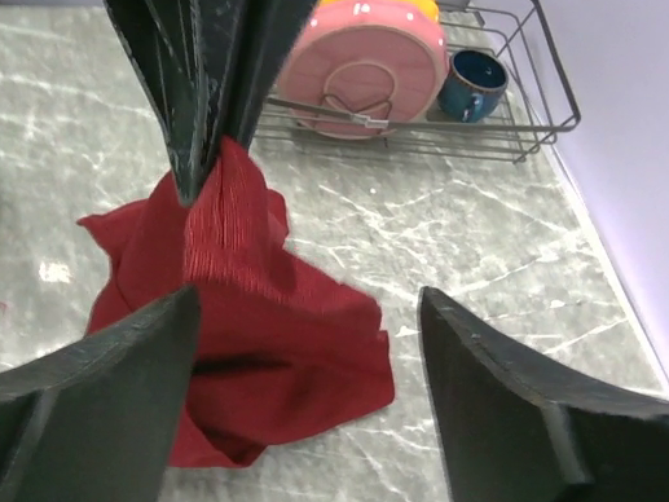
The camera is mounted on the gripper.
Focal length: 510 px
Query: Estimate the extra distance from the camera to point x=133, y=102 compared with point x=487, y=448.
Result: About 51.4 cm further away.
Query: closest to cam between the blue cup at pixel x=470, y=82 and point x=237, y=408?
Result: point x=237, y=408
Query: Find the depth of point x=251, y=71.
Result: I'd say 14.8 cm.
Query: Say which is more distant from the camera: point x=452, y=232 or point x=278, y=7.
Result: Point x=452, y=232 sits farther back.
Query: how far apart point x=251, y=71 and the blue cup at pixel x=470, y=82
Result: I'd say 57.7 cm.
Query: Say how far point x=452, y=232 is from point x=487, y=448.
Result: Looks like 54.6 cm.
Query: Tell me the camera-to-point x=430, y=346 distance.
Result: The camera is 13.2 cm from point x=430, y=346.
